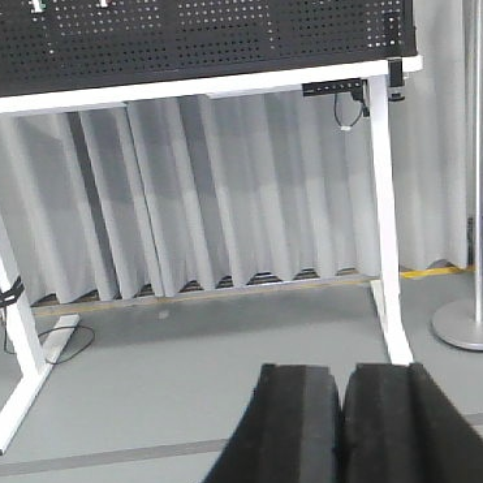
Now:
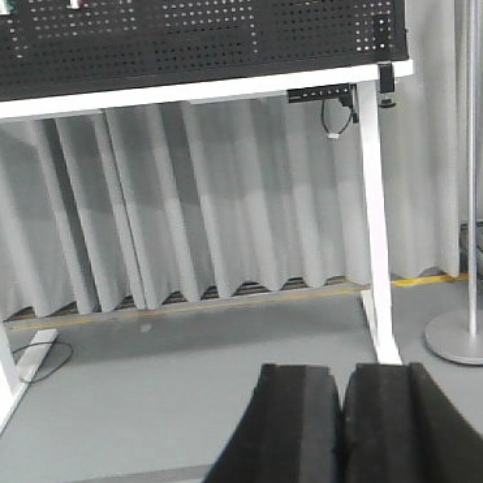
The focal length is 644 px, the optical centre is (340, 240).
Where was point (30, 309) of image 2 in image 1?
[53, 296]
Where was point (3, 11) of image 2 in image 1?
[37, 8]
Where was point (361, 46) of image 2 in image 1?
[372, 42]
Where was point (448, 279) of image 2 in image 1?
[456, 270]
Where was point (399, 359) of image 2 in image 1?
[407, 348]
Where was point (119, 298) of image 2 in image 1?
[138, 286]
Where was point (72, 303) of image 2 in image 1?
[93, 291]
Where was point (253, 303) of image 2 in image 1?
[266, 292]
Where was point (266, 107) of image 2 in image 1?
[280, 102]
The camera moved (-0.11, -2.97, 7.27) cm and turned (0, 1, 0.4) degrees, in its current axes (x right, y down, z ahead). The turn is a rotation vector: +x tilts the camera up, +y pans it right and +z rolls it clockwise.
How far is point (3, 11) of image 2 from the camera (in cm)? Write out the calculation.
Same point in image 1: (37, 8)
Lens distortion: small
With the camera's turn undone = (37, 8) rotated by (0, -1, -0.4) degrees = (22, 8)
Shift in x = 22 - 3 = 19 px
Pixels from centre = 22 - 340 = -318 px
Depth = (focal length * move right - pixels from centre * move ahead) / shift = (644 * (-0.11) - (-318) * 7.27) / 19 = (-70.84 - (-2311.86)) / 19 = 2241.02 / 19 = 117.9 cm
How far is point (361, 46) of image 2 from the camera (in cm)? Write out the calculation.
Same point in image 1: (372, 42)
Lens distortion: small
With the camera's turn undone = (372, 42) rotated by (0, -1, -0.4) degrees = (359, 42)
Shift in y = 42 - 46 = -4 px, too small to triangulate
Estimated depth: about 129.2 cm
